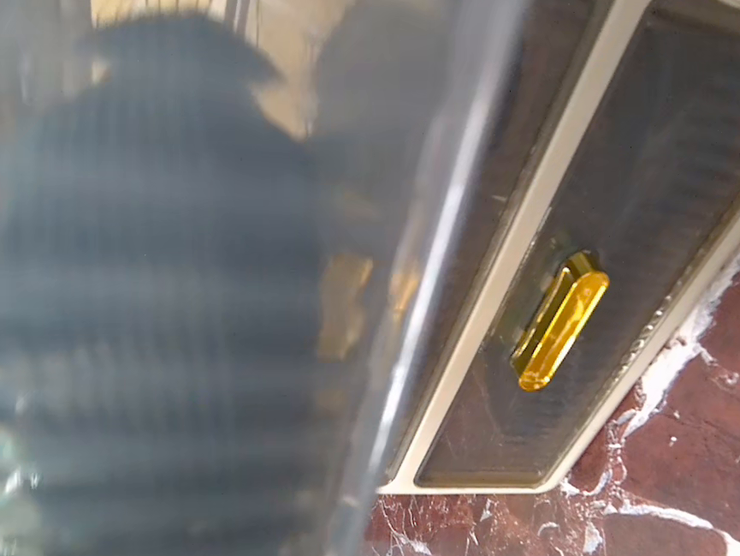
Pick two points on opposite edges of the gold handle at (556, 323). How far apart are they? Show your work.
Actual size ≈ 5.1 cm
Endpoints: (520, 386), (593, 260)
Size in the image = √((593 - 520)² + (386 - 260)²) = 146 px
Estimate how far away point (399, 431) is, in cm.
22.0
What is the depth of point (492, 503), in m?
0.335
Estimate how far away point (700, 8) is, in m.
0.115
